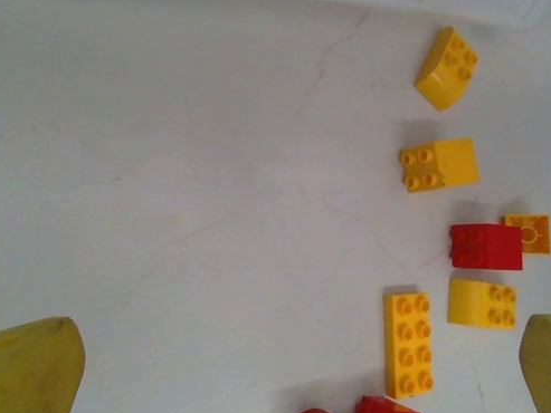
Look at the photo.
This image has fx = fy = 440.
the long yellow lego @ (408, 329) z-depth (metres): 0.281
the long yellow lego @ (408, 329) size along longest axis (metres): 0.061
